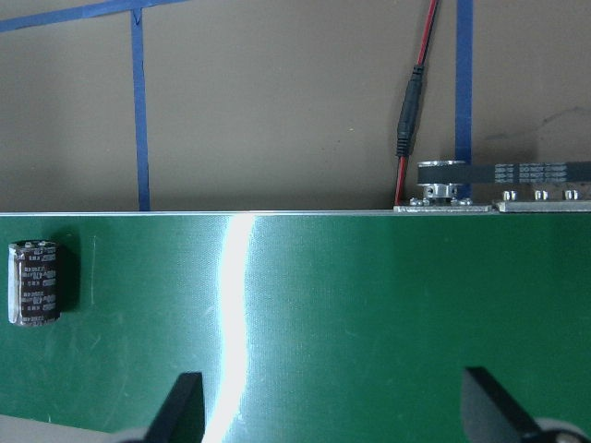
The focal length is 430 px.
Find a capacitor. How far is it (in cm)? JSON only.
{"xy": [33, 306], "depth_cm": 28.1}
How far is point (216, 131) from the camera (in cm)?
32.4
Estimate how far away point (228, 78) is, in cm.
31.9
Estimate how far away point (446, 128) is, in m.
0.281
